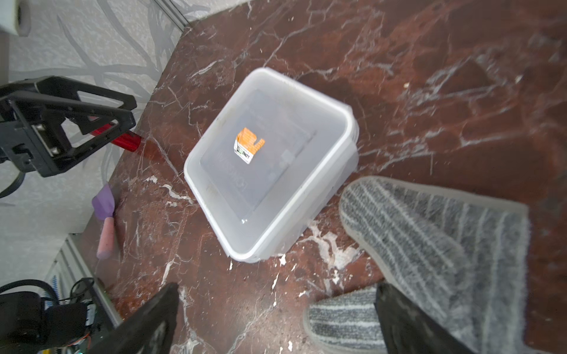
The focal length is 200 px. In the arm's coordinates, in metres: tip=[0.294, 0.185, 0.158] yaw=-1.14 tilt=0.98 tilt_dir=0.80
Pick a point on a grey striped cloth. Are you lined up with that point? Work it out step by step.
Grey striped cloth: pixel (446, 241)
Where the gripper would land if lowered vertically: (342, 282)
Gap right in the image ≈ 0.091 m
Gap up in the image ≈ 0.031 m
Image right, in the arm's axes = (cos(yaw), sin(yaw)) = (cos(-1.14), sin(-1.14)) = (0.418, -0.909)
Image up, in the arm's axes = (-sin(yaw), cos(yaw)) = (0.909, 0.418)
Move = gap right × image right + gap up × image up = 0.091 × (0.418, -0.909) + 0.031 × (0.909, 0.418) = (0.066, -0.070) m
New position = tip + move = (0.294, 0.185) + (0.066, -0.070) = (0.360, 0.115) m
Distance to move = √(0.066² + (-0.070)²) = 0.096 m
Lined up (within 0.02 m)? 0.096 ≥ 0.02, so no
